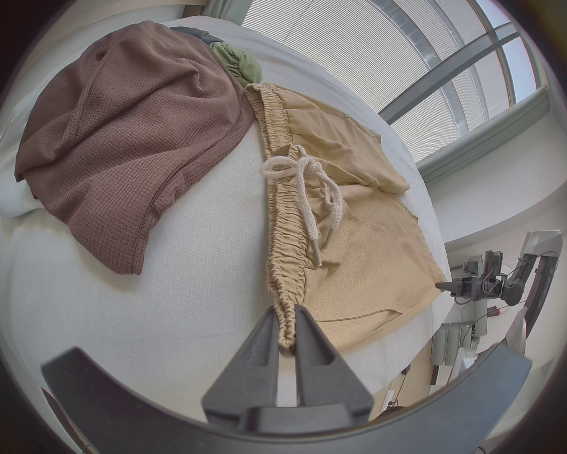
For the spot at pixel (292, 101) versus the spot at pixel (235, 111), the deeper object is the spot at pixel (292, 101).
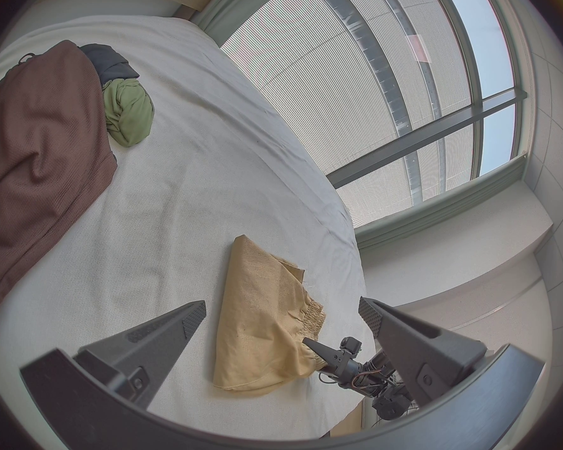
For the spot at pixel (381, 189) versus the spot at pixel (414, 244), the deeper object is the spot at pixel (414, 244).
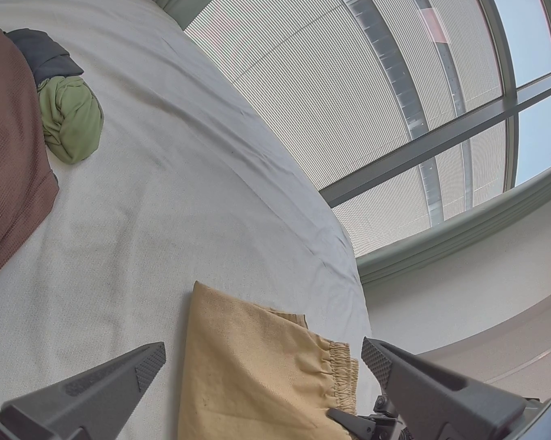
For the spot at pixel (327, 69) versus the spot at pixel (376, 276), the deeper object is the spot at pixel (376, 276).
